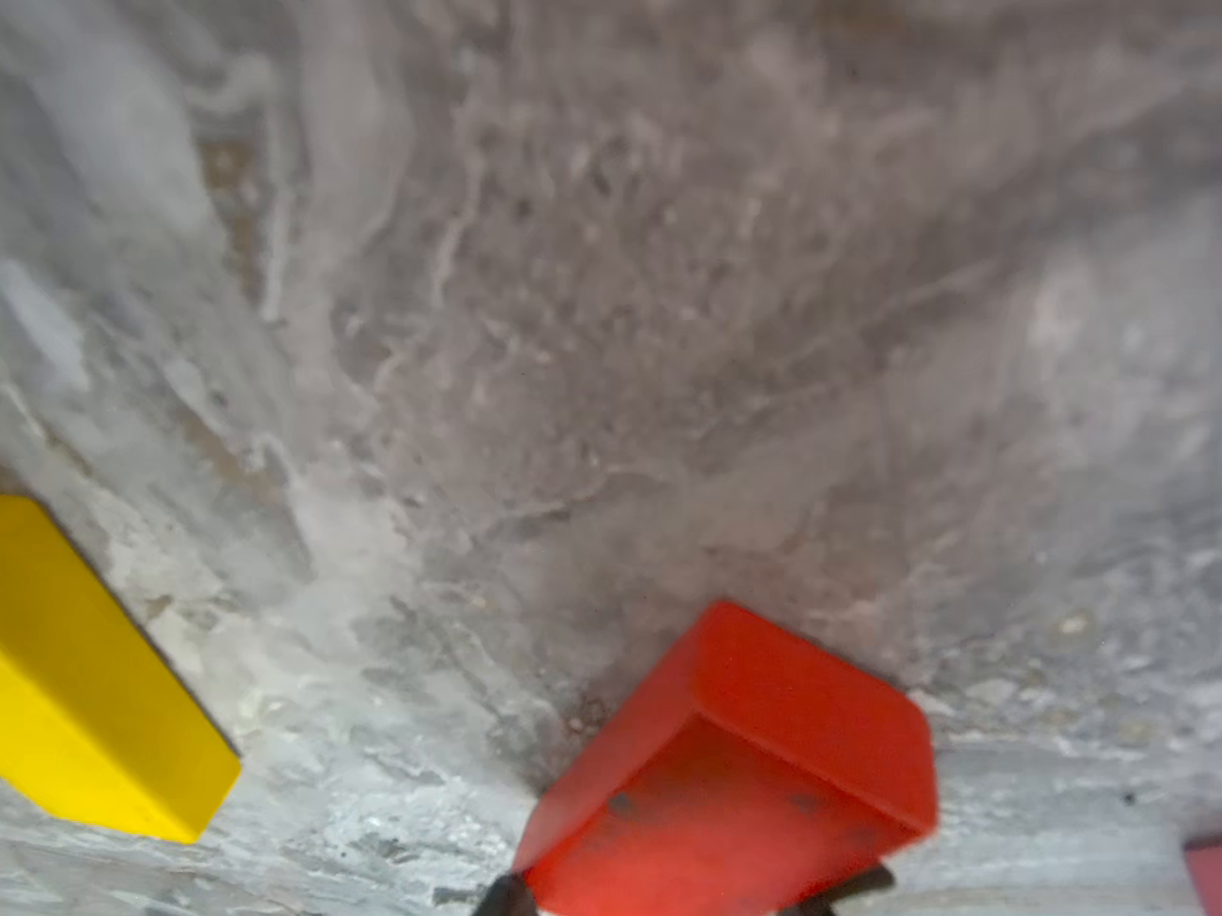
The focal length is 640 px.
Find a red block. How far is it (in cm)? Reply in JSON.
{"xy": [753, 778], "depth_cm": 6.5}
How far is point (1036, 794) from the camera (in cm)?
8.1
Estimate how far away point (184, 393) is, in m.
0.060
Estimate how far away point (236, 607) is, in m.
0.081
